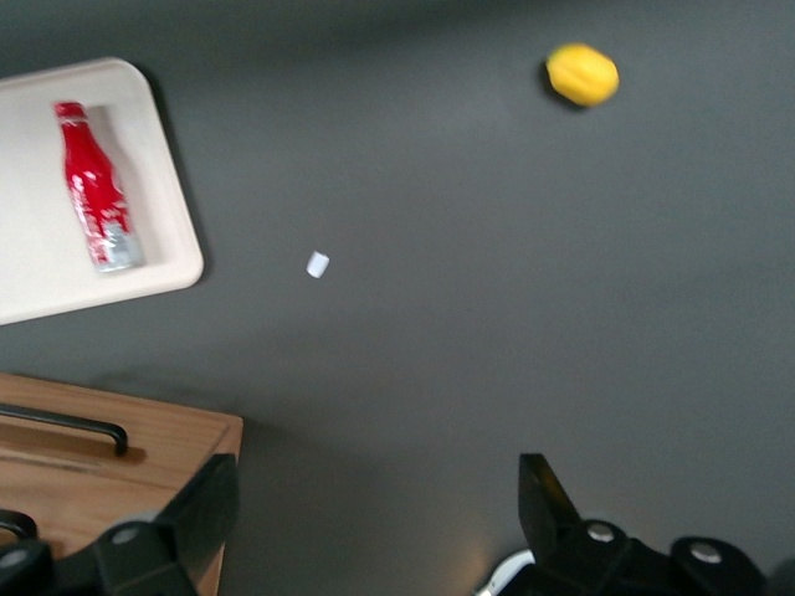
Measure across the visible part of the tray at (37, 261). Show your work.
True span: about 27.7 cm
Edges: (57, 69), (104, 303)
Span in pixels = sqrt((104 - 57)^2 + (303 - 69)^2) = 239 px
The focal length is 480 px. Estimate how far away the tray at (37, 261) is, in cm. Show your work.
Depth = focal length * true span / span in pixels = 480 * 27.7 / 239 = 55.6 cm
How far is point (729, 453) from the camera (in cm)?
70.9
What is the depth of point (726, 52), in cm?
57.5
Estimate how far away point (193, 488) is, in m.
0.12
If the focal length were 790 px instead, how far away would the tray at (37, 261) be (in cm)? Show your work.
Depth = focal length * true span / span in pixels = 790 * 27.7 / 239 = 91.6 cm
